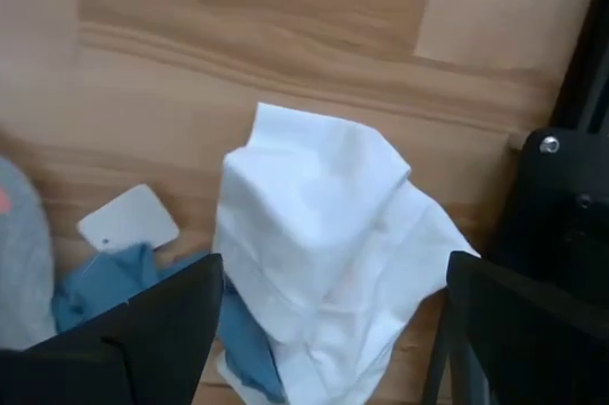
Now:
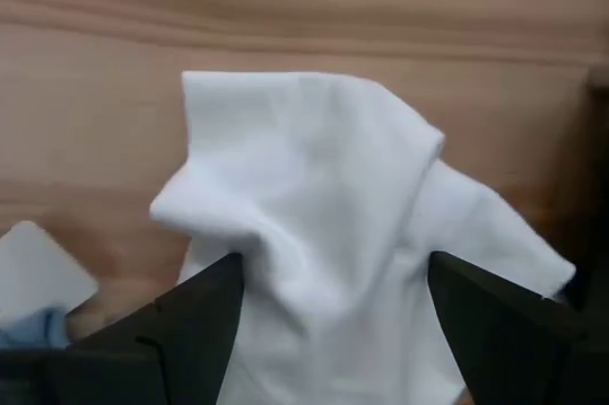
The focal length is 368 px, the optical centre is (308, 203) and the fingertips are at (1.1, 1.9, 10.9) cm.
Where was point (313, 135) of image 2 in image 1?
[333, 155]
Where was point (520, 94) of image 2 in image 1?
[463, 145]
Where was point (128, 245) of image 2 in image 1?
[198, 209]
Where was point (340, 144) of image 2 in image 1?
[349, 162]
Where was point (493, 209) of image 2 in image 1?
[437, 215]
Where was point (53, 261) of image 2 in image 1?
[157, 212]
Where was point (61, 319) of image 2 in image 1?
[150, 252]
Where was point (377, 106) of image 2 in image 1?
[375, 145]
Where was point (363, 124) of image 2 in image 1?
[362, 154]
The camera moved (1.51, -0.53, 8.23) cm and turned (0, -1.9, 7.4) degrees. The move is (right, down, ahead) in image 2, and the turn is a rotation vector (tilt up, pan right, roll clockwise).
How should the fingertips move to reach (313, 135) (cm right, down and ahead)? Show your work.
Match in image 1: (333, 155)
Lens distortion: small
Without the rotation = (333, 155) rotated by (0, 1.9, -7.4) degrees = (339, 151)
Shift in x = 339 - 313 = 26 px
Pixels from centre = 339 - 308 = 31 px
Depth = (focal length * move right - pixels from centre * move ahead) / shift = (368 * 1.51 - 31 * 8.23) / 26 = (555.68 - 255.13) / 26 = 300.55 / 26 = 11.6 cm
Right of the camera = (x - centre x) * depth / focal length = (313 - 308) * 11.6 / 368 = 0.2 cm
Down from the camera = (y - centre y) * depth / focal length = (135 - 203) * 11.6 / 368 = -2.1 cm
From the fingertips = (right, down, depth) - fingertips = (0.2, -2.1, 11.6) - (1.1, 1.9, 10.9) = (-0.9, -4.0, 0.7) cm
Between the fingers? no
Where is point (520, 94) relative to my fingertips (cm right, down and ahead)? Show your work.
Match in image 1: (463, 145)
Lens distortion: small
Without the rotation = (463, 145) rotated by (0, 1.9, -7.4) degrees = (469, 124)
Shift in x = 469 - 520 = -51 px
Pixels from centre = 469 - 308 = 161 px
Depth = (focal length * move right - pixels from centre * move ahead) / shift = (368 * 1.51 - 161 * 8.23) / (-51) = (555.68 - 1325.03) / (-51) = -769.35 / (-51) = 15.1 cm
Right of the camera ~ 8.8 cm
Down from the camera ~ -4.6 cm
From the fingertips = (right, down, depth) - fingertips = (8.8, -4.6, 15.1) - (1.1, 1.9, 10.9) = (7.7, -6.5, 4.2) cm
Between the fingers? no
